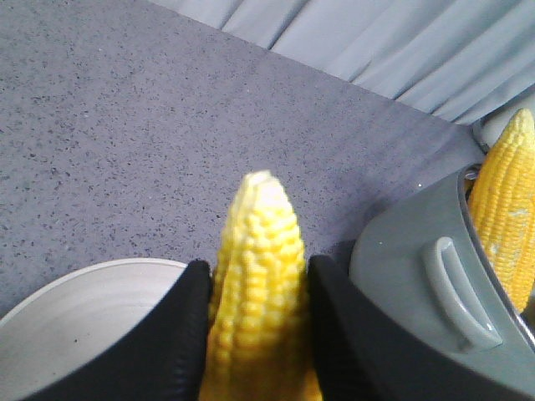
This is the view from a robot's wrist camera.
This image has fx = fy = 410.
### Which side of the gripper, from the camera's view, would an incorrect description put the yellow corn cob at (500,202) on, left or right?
left

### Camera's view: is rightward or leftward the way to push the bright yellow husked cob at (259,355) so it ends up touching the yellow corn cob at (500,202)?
rightward

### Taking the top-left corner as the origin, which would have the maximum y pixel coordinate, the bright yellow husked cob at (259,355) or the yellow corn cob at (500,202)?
the bright yellow husked cob

